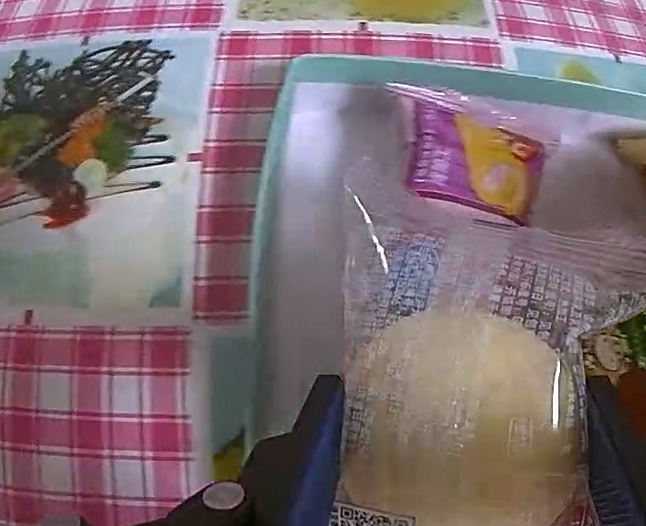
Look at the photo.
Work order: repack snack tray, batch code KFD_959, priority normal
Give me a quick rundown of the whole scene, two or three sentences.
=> A gripper's dark jaws are on either side of a clear printed packet with a round, pale item inside, over a shallow tray with a light inside and a green-blue rim. A small purple and yellow packet lies in the tray just beyond it. The tray sits on a pink and white checked cloth printed with food pictures.
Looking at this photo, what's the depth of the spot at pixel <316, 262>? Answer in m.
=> 0.185 metres.
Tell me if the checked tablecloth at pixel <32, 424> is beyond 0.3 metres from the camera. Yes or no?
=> No.
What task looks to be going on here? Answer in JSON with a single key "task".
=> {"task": "picking up or placing a packaged item at the tray"}
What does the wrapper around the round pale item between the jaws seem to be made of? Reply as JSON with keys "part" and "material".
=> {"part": "wrapper", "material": "clear printed plastic film"}
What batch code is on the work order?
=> KFD_959
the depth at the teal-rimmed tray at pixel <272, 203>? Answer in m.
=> 0.174 metres.
